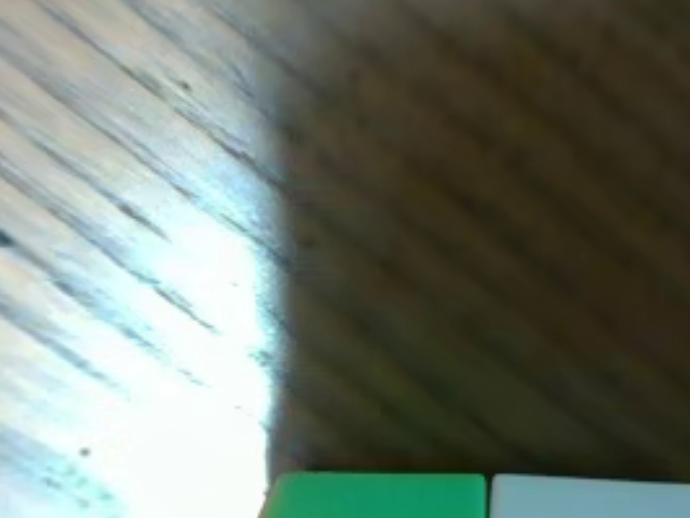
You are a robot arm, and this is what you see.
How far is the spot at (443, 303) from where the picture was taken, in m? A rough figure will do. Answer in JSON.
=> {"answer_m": 0.09}
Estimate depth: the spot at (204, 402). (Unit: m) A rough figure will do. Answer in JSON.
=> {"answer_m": 0.10}
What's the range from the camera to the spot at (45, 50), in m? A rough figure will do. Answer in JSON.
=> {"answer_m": 0.09}
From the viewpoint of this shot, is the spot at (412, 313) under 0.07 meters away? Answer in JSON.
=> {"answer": false}
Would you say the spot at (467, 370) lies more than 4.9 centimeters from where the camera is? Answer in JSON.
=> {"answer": true}
